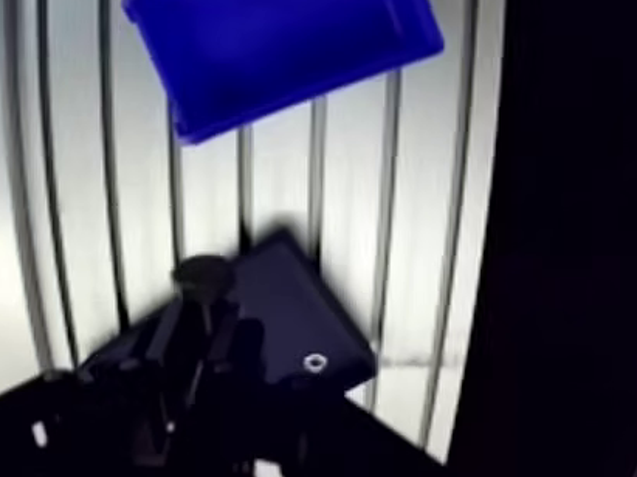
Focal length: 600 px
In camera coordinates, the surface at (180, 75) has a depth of 366 mm.
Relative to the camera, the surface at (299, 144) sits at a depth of 406 mm.
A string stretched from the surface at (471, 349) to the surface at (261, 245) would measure 1224 mm.
